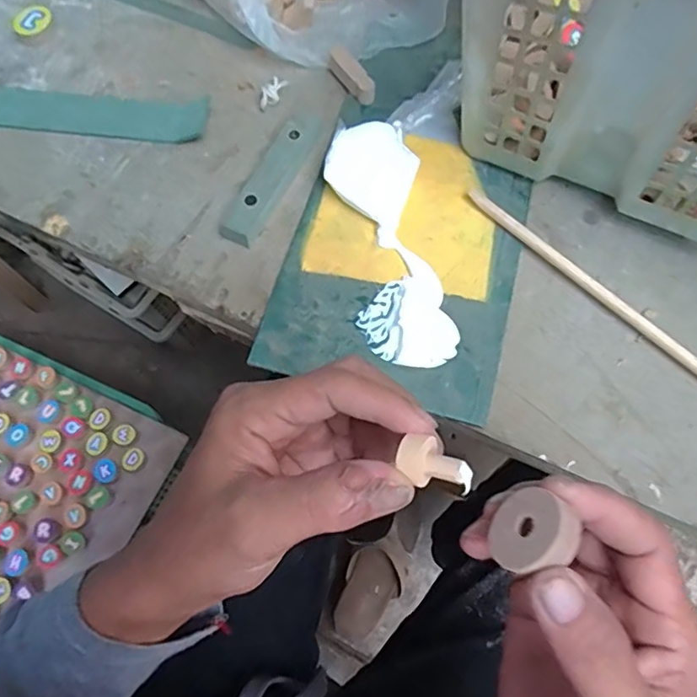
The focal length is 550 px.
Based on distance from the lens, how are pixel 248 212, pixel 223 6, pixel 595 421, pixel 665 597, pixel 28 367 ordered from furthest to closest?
pixel 28 367 > pixel 223 6 > pixel 248 212 > pixel 595 421 > pixel 665 597

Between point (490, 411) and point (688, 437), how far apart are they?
0.115 metres

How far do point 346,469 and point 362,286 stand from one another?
17.9cm

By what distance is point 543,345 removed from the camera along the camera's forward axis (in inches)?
13.48

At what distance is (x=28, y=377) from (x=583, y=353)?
76.4 cm

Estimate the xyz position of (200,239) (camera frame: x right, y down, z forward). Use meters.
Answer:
(-0.099, -0.073, 0.371)

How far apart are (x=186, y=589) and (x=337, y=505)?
7.4cm

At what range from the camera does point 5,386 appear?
31.36 inches

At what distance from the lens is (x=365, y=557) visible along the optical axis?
95.8 centimetres

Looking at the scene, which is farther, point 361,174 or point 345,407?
point 361,174

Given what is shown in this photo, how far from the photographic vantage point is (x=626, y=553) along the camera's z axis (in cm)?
20.1

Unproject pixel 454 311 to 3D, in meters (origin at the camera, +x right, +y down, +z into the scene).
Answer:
(0.066, -0.023, 0.346)

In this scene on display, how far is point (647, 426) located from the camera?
322 millimetres

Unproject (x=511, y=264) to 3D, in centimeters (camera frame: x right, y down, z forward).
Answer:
(10.6, -5.5, 36.0)

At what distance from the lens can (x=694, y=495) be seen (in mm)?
308

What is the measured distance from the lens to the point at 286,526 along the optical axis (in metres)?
0.193

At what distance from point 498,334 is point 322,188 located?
0.156 m

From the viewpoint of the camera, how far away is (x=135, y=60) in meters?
0.430

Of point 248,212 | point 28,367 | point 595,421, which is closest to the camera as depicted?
point 595,421

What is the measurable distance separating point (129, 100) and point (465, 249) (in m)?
0.272

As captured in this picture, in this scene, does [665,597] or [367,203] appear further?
[367,203]

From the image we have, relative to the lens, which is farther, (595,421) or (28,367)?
(28,367)

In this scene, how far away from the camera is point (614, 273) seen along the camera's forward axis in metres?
0.360
